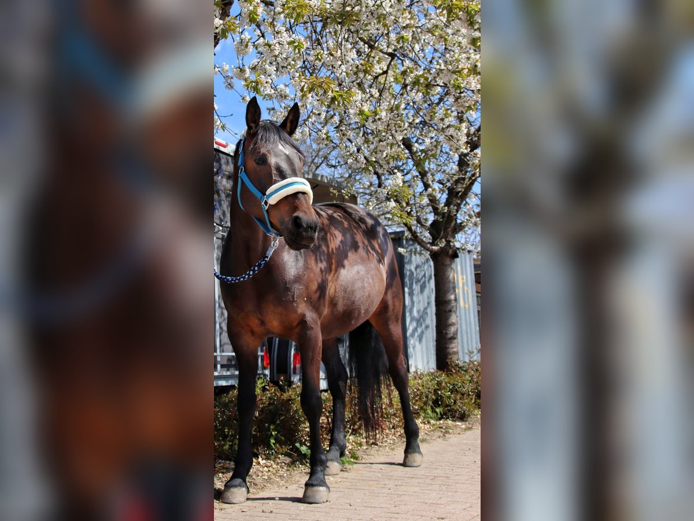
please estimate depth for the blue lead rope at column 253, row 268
461.0 cm
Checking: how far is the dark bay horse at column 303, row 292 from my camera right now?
472.7 cm
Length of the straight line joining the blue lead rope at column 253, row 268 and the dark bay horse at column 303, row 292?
27.7 cm
